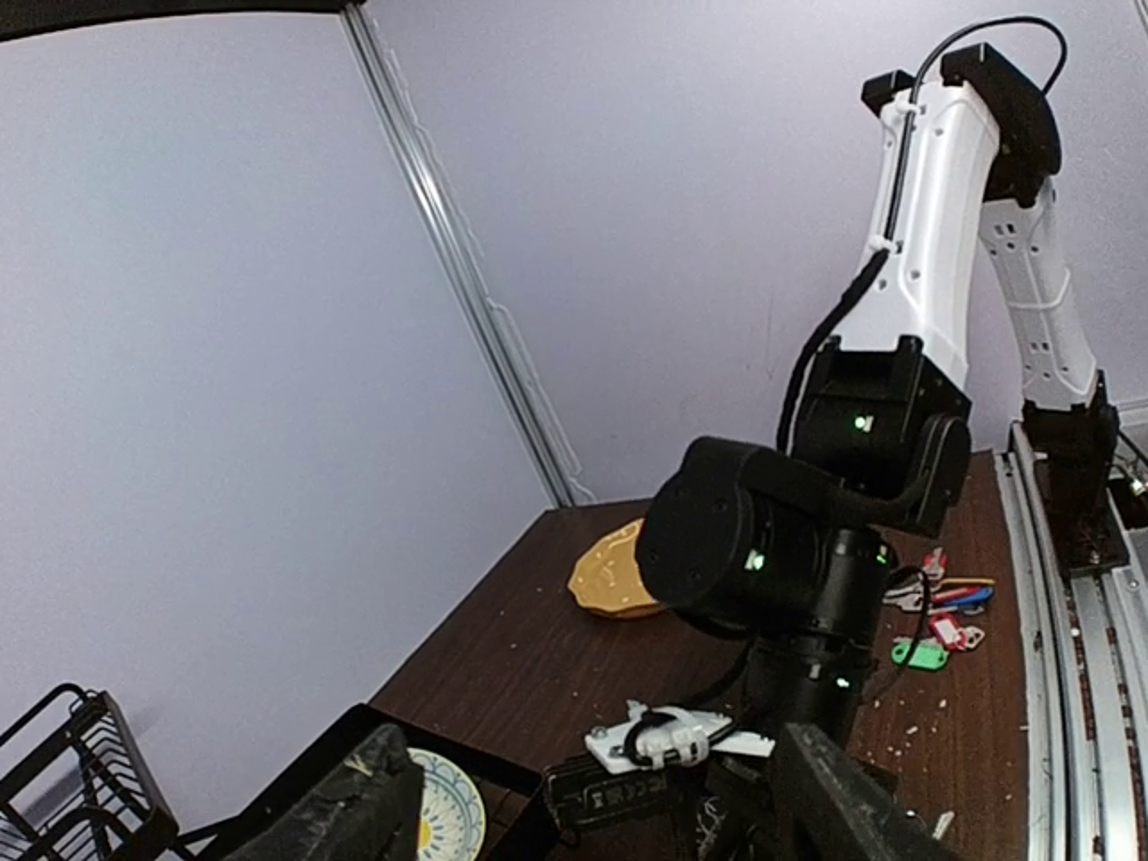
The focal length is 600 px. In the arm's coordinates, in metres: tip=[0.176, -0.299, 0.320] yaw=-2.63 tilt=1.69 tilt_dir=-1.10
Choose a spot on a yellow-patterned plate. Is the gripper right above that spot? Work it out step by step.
Yellow-patterned plate: pixel (452, 820)
Going straight down, the gripper lands: below the picture
Offset right in the picture ≈ -0.231 m
Offset up in the picture ≈ 0.226 m
Picture right, in the arm's axes = (cos(yaw), sin(yaw)) = (cos(-2.63), sin(-2.63)) = (-0.872, -0.490)
Picture up, in the arm's axes = (-sin(yaw), cos(yaw)) = (0.490, -0.872)
Move = offset right × picture right + offset up × picture up = -0.231 × (-0.872, -0.490) + 0.226 × (0.490, -0.872) = (0.312, -0.084) m
Goal = tip + move = (0.176, -0.299) + (0.312, -0.084) = (0.488, -0.383) m
Length of the move = √(0.312² + (-0.084)²) = 0.323 m
Lined up (within 0.02 m)? 0.323 ≥ 0.02, so no
